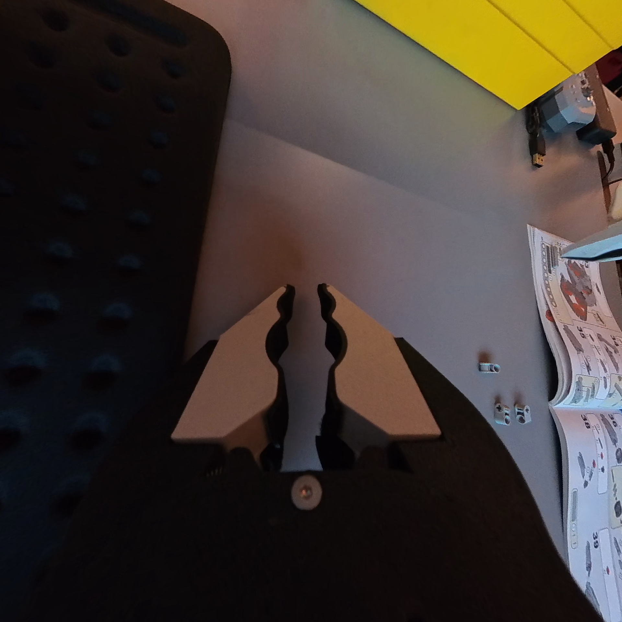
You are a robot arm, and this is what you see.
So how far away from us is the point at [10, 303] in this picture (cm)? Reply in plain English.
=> The point at [10, 303] has a depth from the camera of 9.6 cm.
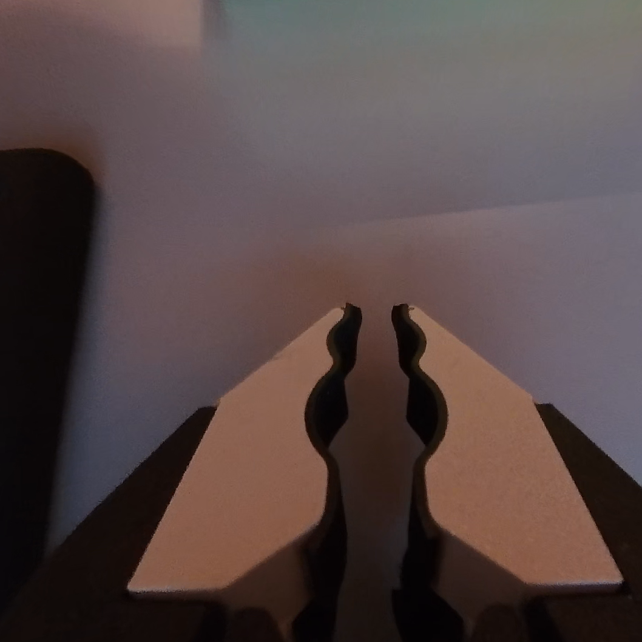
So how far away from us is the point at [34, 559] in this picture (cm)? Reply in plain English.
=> The point at [34, 559] has a depth from the camera of 14.6 cm.
